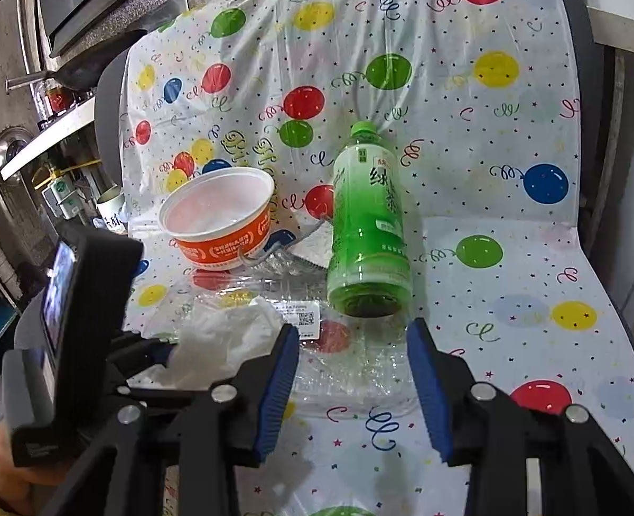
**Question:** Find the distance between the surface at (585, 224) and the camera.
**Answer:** 43.8 cm

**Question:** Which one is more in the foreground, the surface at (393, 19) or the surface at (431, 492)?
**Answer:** the surface at (431, 492)

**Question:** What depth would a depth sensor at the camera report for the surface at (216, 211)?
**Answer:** 43.9 cm

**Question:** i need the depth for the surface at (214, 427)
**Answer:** 6.8 cm

